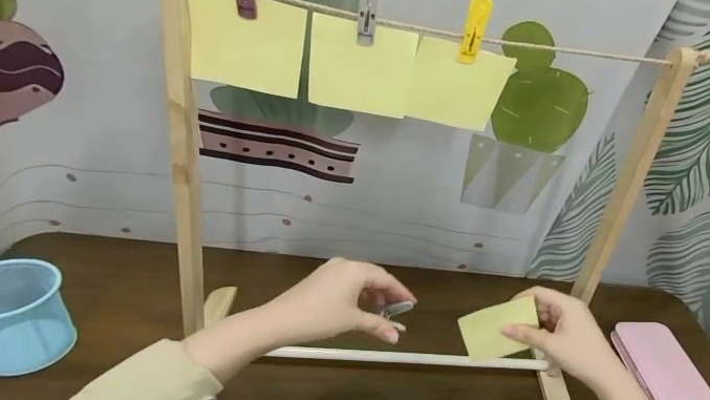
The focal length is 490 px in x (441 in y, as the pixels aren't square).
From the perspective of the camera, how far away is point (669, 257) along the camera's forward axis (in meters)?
0.704

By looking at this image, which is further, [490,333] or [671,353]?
[671,353]

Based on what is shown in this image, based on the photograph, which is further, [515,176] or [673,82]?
[515,176]

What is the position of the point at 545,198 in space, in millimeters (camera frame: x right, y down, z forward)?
(265, -3, 652)

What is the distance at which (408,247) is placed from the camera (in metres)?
0.752

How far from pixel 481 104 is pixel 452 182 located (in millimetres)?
268

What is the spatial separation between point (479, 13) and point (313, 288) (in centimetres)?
26.3

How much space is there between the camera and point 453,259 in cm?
76.1

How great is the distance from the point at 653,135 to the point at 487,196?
11.61 inches

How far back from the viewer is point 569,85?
53.6cm

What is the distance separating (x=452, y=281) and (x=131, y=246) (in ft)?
1.561

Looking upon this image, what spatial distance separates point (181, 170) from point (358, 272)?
0.171m

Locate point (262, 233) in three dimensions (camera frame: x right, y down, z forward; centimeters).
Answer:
(-12.7, 5.5, 76.6)

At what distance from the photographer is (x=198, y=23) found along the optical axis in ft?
1.266

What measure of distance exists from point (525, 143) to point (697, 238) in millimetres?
353

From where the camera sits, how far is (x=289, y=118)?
627 millimetres

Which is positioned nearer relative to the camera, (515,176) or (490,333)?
(490,333)

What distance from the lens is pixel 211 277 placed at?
2.535 feet

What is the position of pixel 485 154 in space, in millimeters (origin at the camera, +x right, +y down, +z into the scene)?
(166, -64, 614)

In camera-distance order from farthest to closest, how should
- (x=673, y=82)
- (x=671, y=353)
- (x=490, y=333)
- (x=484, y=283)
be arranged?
(x=484, y=283)
(x=671, y=353)
(x=490, y=333)
(x=673, y=82)

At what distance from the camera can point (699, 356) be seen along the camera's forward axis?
60.5 centimetres

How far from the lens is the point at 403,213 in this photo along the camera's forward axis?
0.704 meters

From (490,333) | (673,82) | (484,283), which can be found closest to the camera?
(673,82)
